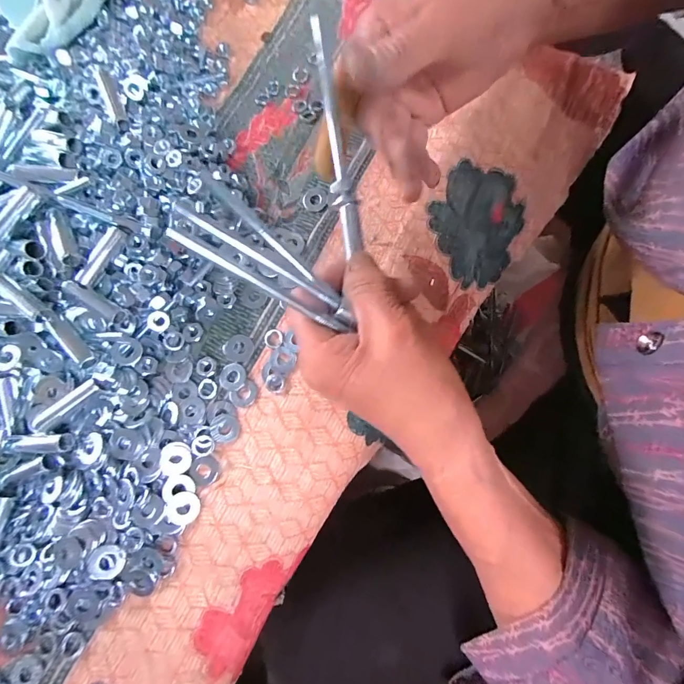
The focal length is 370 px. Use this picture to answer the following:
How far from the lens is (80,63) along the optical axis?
293mm

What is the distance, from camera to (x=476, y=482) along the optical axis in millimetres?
177

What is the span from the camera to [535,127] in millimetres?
300

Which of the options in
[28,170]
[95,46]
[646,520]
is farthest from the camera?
[95,46]

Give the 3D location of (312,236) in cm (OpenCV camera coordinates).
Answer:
(-2.2, -7.9, 28.1)

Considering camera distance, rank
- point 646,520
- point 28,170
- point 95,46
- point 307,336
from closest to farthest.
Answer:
point 307,336 → point 646,520 → point 28,170 → point 95,46

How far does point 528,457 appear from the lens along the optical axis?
1.173 feet

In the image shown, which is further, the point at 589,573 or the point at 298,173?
the point at 298,173

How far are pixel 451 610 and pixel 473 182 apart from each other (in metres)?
0.30

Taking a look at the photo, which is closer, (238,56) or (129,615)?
(129,615)

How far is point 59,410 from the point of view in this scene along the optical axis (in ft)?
0.77

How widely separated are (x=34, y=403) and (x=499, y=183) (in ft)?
1.19

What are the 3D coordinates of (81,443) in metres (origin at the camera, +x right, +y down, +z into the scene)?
(-0.168, 0.066, 0.241)

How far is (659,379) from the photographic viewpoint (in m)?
0.20

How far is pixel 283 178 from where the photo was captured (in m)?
0.30

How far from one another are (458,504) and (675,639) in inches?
5.57

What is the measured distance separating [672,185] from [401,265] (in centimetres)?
15.9

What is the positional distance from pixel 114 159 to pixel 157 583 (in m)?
0.28

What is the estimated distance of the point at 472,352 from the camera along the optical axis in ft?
1.74

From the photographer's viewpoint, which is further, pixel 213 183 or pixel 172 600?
pixel 213 183

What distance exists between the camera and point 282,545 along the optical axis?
23.2 cm

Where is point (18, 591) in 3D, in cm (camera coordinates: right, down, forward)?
(-19.8, 15.3, 22.9)

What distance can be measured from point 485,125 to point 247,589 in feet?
1.19
